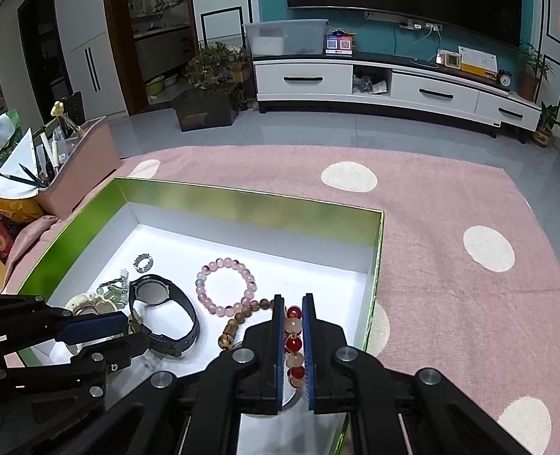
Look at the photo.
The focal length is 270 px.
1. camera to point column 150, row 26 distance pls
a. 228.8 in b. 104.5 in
b
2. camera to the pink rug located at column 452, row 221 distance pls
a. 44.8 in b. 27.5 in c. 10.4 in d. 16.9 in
c
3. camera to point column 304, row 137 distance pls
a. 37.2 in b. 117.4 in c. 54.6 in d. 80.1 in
c
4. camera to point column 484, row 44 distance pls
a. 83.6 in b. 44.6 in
b
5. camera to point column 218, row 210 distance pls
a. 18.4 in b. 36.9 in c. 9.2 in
c
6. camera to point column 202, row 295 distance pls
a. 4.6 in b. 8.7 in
b
